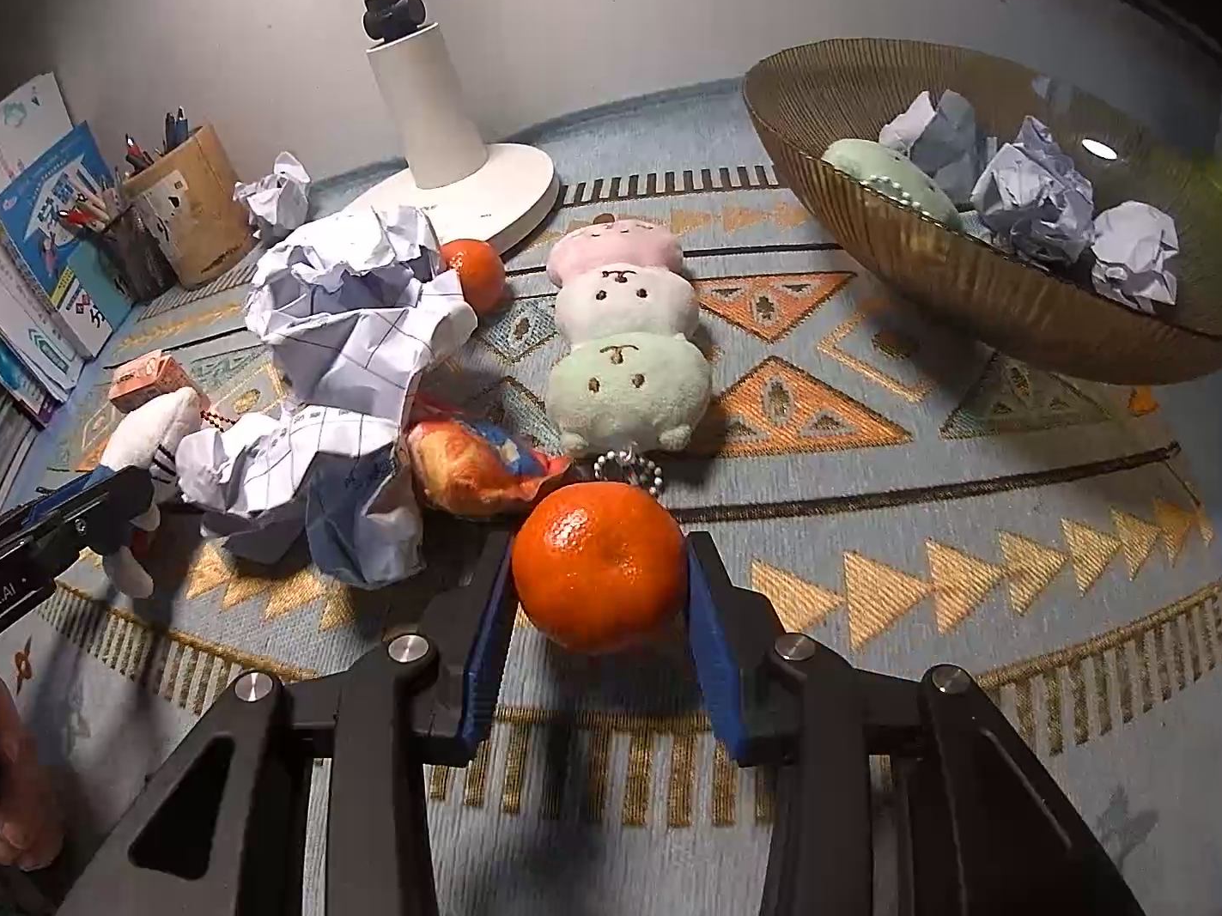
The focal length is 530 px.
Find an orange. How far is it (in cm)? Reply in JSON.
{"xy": [598, 568], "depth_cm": 10.1}
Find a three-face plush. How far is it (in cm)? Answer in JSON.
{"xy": [604, 301], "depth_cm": 17.1}
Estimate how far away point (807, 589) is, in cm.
13.1
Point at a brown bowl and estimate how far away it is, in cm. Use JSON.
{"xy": [809, 95], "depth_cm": 22.9}
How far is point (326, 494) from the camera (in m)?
0.13
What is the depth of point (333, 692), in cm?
7.0
